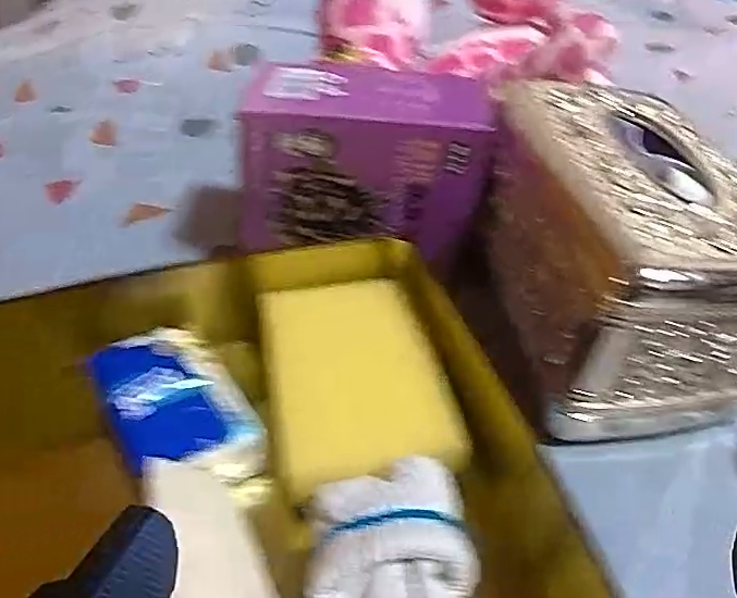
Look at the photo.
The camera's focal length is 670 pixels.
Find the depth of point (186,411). The camera is 256mm from point (186,411).
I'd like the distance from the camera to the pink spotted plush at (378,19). The camera is 381mm from the pink spotted plush at (378,19).
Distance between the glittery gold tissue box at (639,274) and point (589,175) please 57mm
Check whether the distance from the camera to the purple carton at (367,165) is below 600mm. yep
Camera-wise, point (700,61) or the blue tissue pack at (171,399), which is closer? The blue tissue pack at (171,399), I think.
